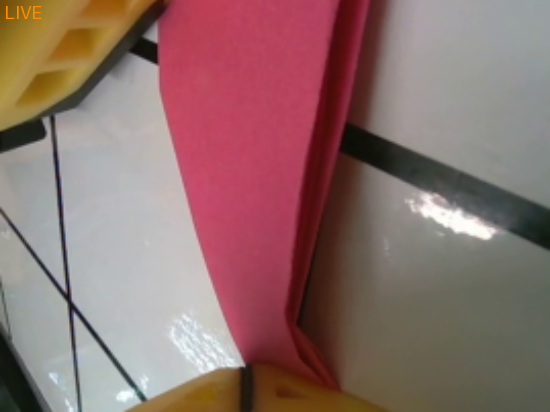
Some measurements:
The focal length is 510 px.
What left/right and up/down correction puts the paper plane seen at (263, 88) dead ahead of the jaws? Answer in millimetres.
Right by 2 millimetres / up by 56 millimetres
